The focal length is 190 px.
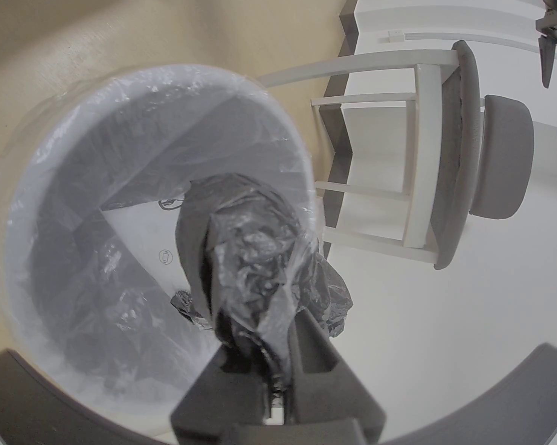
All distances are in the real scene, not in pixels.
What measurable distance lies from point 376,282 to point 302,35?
37.57 inches

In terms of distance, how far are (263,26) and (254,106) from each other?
503mm

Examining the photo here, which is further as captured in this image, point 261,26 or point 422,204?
point 261,26

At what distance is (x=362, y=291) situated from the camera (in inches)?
27.15

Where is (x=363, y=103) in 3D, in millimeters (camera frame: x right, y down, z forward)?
(318, -430, 604)

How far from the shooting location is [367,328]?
634 millimetres

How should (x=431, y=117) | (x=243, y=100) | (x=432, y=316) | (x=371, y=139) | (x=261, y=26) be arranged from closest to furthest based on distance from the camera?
1. (x=243, y=100)
2. (x=431, y=117)
3. (x=261, y=26)
4. (x=432, y=316)
5. (x=371, y=139)

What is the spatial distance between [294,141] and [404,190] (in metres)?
0.621

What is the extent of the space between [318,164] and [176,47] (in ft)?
2.193

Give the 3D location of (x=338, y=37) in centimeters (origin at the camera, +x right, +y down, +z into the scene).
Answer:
(35.4, -103.9, 78.7)

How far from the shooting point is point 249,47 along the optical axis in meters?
0.350

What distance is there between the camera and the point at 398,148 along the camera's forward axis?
734 mm

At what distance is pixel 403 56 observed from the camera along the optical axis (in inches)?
7.91

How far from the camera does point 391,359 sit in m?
0.557

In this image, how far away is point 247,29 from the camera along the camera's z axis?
32.6 cm

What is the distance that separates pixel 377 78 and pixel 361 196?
20.74 inches

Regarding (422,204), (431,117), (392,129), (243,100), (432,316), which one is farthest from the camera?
(392,129)

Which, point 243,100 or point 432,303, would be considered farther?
point 432,303

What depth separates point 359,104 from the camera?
24.35 inches

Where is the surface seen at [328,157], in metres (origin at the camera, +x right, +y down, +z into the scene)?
(0.241, -0.305, 0.874)

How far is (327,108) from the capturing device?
0.679 m

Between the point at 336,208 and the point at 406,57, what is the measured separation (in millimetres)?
677

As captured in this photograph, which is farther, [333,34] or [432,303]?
[333,34]
